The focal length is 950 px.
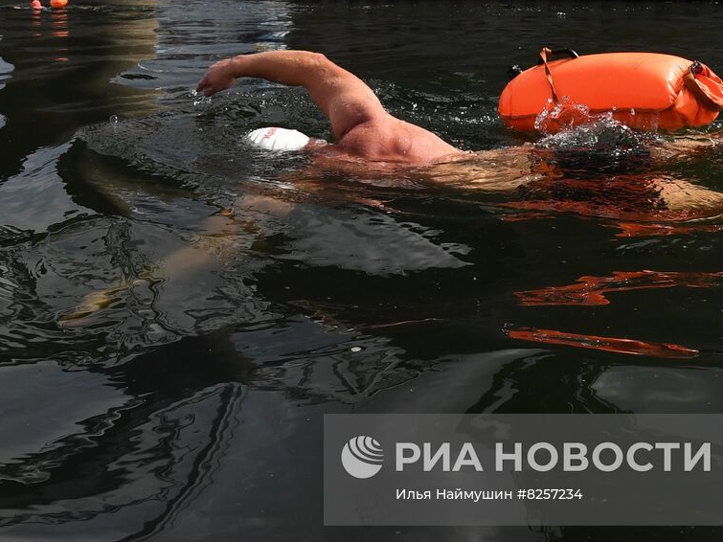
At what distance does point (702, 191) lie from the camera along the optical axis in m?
3.82

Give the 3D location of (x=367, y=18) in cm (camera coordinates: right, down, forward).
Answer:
(10, -451, 1680)

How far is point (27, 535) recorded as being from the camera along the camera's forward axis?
1.62 m

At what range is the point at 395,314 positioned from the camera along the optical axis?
252 centimetres

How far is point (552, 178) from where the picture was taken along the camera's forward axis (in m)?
4.02

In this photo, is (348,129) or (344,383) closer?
(344,383)

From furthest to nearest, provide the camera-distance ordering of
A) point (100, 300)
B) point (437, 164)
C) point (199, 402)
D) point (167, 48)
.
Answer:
point (167, 48) > point (437, 164) > point (100, 300) > point (199, 402)

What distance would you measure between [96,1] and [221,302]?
27615 mm

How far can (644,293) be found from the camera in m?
2.66

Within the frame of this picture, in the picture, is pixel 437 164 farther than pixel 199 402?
Yes

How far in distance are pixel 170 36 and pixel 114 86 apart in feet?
19.9

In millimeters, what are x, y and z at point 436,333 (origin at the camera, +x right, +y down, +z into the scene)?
(183, 153, 2366)

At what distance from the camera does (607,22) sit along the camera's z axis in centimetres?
1526

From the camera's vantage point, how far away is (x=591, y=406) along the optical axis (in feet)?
6.37

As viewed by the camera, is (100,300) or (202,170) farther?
(202,170)

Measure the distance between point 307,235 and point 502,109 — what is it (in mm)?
1975

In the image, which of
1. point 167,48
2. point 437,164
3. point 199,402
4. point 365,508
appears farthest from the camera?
point 167,48

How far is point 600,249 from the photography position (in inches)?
122

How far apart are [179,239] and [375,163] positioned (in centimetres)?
110

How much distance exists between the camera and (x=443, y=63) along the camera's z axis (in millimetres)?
9234

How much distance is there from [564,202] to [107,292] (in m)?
1.82

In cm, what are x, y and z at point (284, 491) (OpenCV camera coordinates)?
(-14, 40, 174)

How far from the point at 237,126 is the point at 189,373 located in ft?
11.2
